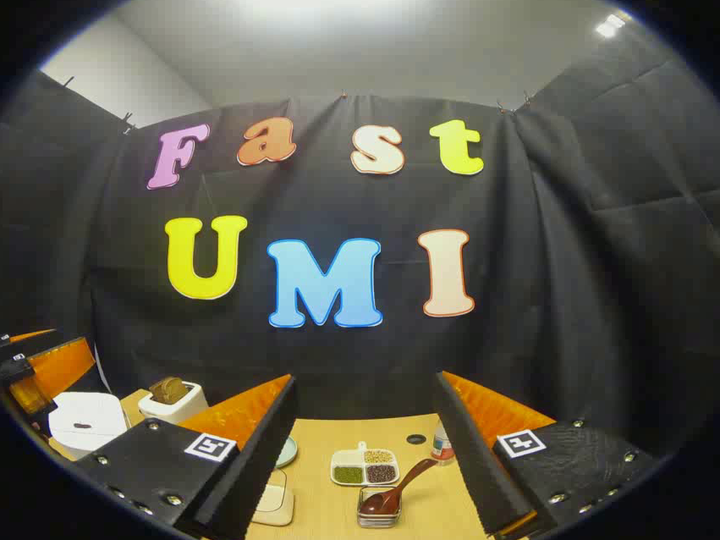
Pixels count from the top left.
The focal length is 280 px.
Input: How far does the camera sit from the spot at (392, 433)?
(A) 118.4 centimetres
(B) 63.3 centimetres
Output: B
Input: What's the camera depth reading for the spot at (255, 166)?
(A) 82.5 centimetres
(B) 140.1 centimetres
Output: A
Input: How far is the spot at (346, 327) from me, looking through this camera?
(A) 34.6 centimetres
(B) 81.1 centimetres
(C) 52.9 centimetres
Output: B
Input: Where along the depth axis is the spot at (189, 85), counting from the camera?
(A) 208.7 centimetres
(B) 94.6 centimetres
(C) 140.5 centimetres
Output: C
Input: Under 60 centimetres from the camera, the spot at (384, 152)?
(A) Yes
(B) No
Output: B
